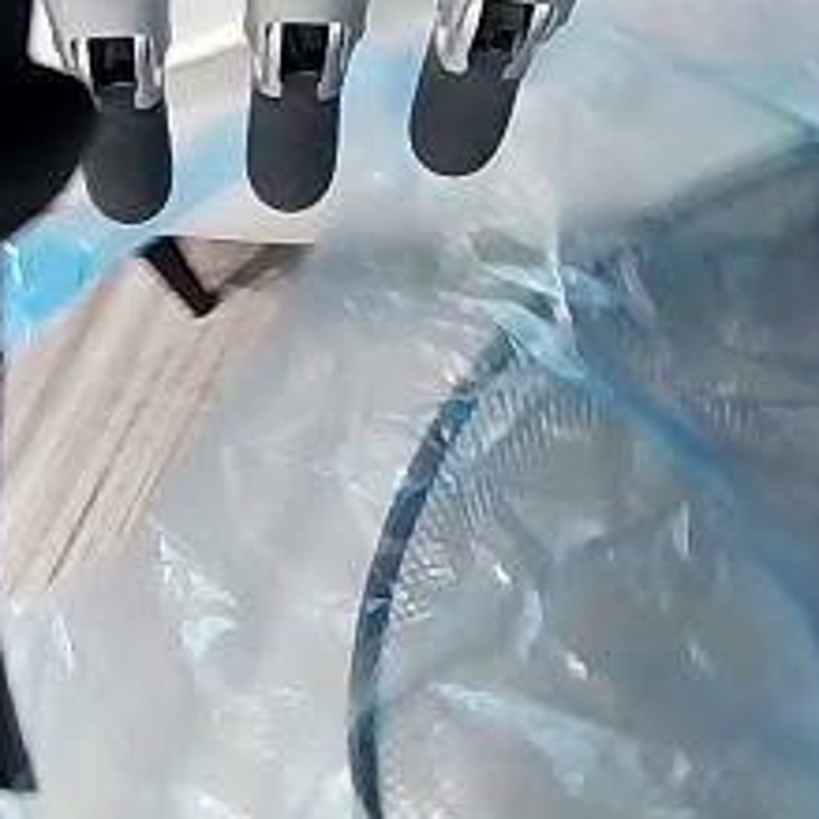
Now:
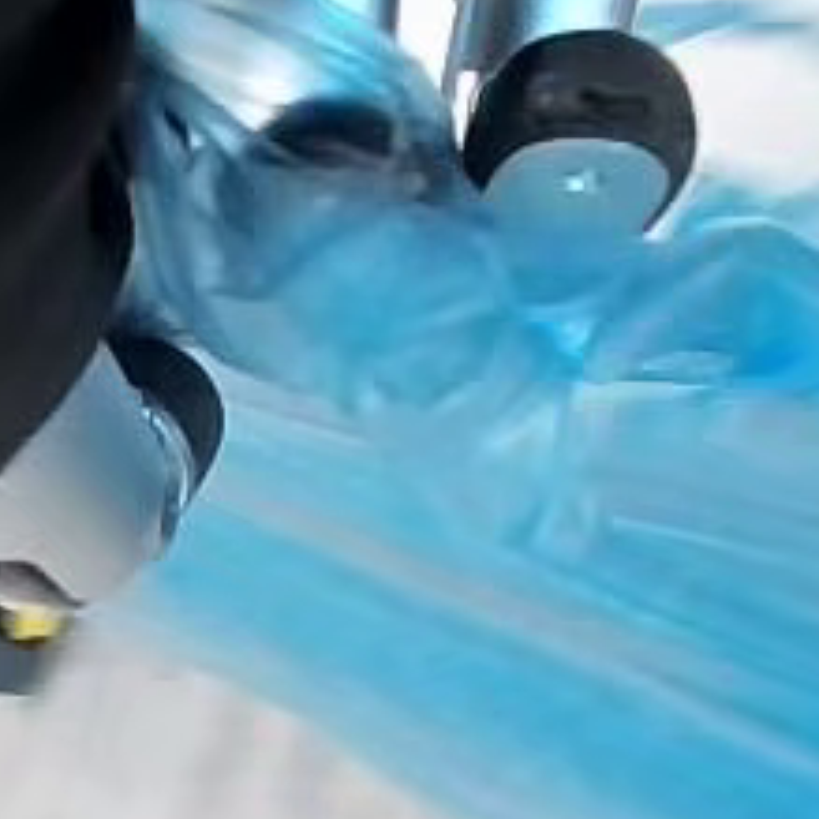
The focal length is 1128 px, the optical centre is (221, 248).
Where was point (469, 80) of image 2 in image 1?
moved
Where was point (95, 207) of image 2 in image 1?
on the gripper
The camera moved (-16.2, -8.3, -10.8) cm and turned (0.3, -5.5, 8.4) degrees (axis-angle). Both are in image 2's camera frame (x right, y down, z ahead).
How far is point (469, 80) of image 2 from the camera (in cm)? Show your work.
In image 1: it moved, so can't triangulate
Depth ≈ 11.7 cm
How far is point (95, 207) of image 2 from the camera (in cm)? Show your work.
In image 1: it moves with the camera, so can't triangulate
Depth ≈ 8.2 cm
